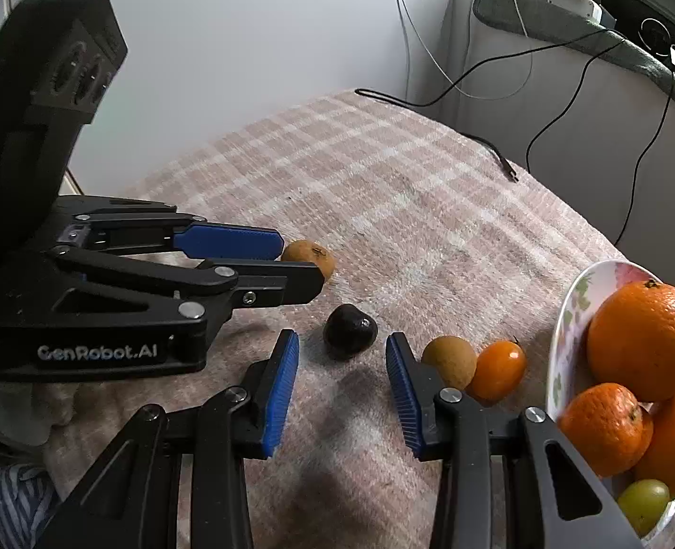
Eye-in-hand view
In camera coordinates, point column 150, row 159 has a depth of 0.254 metres.
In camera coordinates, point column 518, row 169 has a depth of 0.224 metres.
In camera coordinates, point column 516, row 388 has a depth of 0.119 metres.
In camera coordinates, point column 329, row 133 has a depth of 0.255 metres.
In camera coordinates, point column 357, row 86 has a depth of 0.364 metres.
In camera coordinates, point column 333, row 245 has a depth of 0.176 metres.
